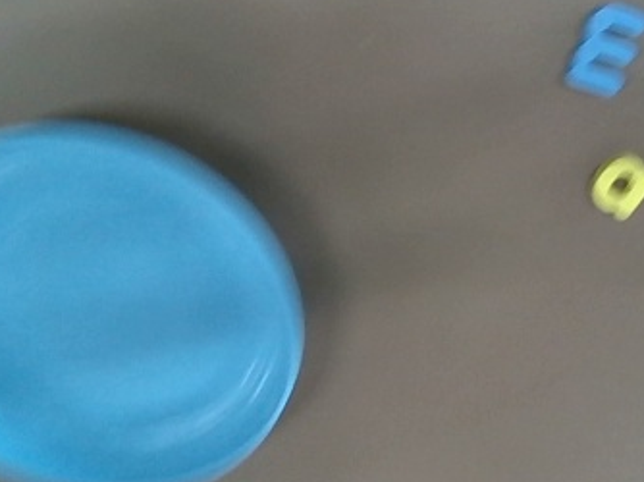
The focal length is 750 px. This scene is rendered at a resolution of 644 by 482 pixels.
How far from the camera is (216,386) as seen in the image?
0.393 metres

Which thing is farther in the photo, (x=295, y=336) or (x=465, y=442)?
(x=465, y=442)

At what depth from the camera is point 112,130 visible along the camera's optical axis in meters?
0.348

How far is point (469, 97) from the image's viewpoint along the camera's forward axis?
0.328 metres

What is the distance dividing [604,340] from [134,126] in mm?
254

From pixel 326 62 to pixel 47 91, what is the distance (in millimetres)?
124

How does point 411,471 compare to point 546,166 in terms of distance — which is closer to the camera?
point 546,166

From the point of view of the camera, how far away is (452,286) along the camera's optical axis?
368mm

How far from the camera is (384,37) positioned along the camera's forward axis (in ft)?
1.051

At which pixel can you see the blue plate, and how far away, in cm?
[80,307], 38.1 cm

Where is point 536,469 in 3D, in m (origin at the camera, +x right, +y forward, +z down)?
(0.121, 0.412, 0.129)

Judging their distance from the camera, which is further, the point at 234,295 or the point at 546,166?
the point at 234,295

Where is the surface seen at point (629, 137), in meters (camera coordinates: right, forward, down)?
(0.142, 0.329, -0.048)

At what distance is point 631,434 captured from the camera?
1.305ft

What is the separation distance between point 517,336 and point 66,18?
0.257 meters

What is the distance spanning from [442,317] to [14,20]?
236 millimetres

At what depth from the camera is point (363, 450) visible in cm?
41.4

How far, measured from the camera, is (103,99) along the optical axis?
0.343 m
